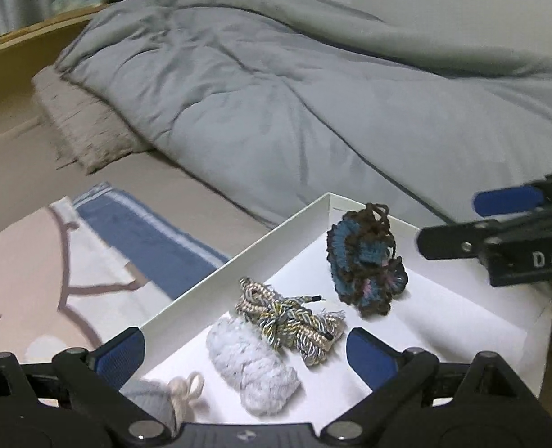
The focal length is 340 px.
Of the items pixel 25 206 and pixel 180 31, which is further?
pixel 180 31

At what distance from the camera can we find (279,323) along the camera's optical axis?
246 millimetres

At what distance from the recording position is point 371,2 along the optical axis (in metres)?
0.708

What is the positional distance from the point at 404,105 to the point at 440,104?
0.152ft

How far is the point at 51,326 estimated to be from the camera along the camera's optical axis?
0.890 ft

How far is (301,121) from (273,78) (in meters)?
0.140

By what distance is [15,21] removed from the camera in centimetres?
73.8

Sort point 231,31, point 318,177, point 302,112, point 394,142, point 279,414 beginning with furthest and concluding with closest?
point 231,31 → point 302,112 → point 318,177 → point 394,142 → point 279,414

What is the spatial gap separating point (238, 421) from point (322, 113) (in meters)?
0.356

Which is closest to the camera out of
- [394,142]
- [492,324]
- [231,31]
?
[492,324]

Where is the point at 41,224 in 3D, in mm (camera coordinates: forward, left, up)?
(386, 324, 6)

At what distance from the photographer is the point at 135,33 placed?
568mm

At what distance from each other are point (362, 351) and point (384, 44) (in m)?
0.596

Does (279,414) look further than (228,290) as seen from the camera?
No

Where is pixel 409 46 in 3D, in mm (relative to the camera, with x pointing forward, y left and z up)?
(525, -250, 330)

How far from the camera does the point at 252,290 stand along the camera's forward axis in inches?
10.46

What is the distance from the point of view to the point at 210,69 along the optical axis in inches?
21.20

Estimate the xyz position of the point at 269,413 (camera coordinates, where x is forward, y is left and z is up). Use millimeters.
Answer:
(205, 3, -129)

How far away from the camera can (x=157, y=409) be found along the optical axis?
178 mm

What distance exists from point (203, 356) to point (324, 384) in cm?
10.1

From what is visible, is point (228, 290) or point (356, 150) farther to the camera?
point (356, 150)

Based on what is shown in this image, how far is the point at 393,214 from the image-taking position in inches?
13.65

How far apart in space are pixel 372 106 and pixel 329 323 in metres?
0.264
